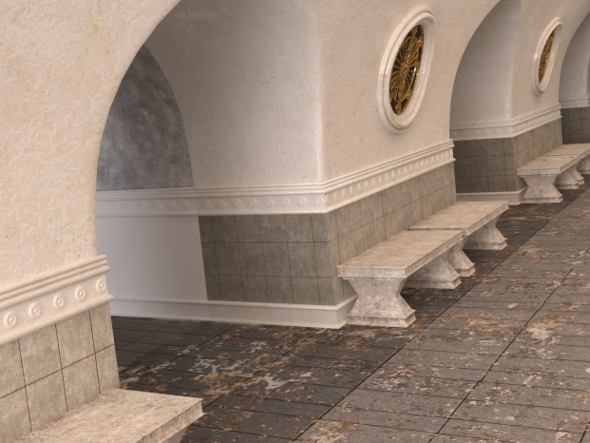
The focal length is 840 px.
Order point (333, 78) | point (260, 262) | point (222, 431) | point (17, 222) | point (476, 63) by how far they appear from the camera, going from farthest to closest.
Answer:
1. point (476, 63)
2. point (260, 262)
3. point (333, 78)
4. point (222, 431)
5. point (17, 222)

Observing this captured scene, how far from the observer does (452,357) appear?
608 cm

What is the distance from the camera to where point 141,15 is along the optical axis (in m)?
4.41

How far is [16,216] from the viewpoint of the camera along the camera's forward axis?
4016 millimetres

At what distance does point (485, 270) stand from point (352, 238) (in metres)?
1.87

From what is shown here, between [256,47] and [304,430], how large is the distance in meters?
3.03

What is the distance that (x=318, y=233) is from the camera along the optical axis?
7.00m

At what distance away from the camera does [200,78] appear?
7.05 meters

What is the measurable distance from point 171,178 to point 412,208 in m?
2.54

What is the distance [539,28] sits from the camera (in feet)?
40.7

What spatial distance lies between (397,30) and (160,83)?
2.19 metres

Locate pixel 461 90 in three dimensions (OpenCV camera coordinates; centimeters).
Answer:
(242, -190, 1228)

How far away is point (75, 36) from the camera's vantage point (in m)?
4.05

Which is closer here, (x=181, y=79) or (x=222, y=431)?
(x=222, y=431)

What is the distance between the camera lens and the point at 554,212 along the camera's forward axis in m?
11.3

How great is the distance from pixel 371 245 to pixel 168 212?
187 cm

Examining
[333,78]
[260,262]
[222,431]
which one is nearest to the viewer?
[222,431]

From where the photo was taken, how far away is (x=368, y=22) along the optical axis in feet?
22.9

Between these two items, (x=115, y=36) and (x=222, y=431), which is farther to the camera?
(x=222, y=431)

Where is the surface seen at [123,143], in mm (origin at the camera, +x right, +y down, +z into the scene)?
(-1595, -731, 7782)

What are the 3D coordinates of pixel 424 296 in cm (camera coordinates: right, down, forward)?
(118, 68, 780)

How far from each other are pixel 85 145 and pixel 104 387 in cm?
131
